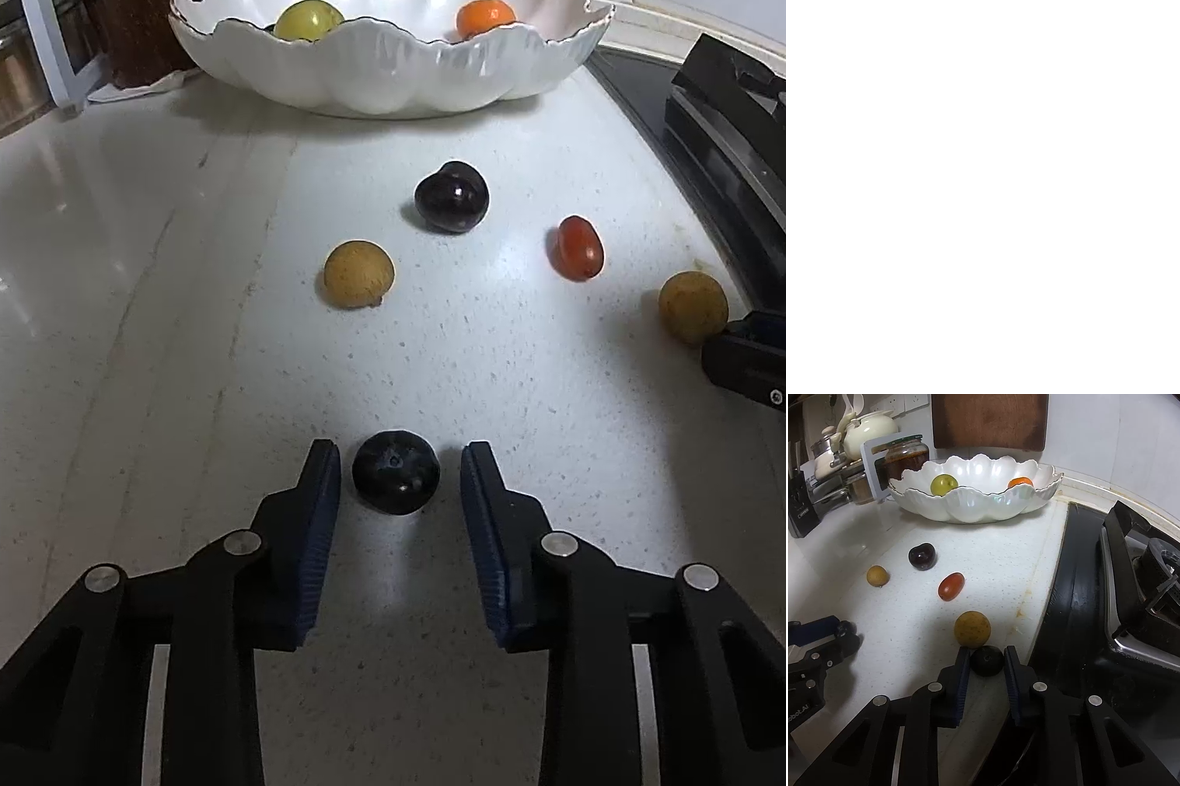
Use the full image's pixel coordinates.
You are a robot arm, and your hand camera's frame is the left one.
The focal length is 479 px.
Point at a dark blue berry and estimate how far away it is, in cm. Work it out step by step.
Location: (396, 484)
Edge pixels: (351, 472), (440, 472)
Size in pixels = 440 − 351 = 89 px
Real size ≈ 2.3 cm
Depth = focal length × real size ÷ size in pixels = 479 × 2.3 ÷ 89 = 12.4 cm
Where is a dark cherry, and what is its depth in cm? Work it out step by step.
Location: (452, 198)
Edge pixels: (434, 173), (473, 227)
Size in pixels = √((473 − 434)² + (227 − 173)²) = 67 px
Real size ≈ 2.6 cm
Depth = focal length × real size ÷ size in pixels = 479 × 2.6 ÷ 67 = 18.6 cm
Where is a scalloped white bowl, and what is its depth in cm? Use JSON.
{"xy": [406, 70], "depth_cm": 18.6}
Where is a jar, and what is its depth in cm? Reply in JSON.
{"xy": [143, 4], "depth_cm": 24.0}
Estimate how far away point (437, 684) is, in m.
0.093
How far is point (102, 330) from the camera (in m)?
0.157
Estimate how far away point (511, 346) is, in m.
0.155
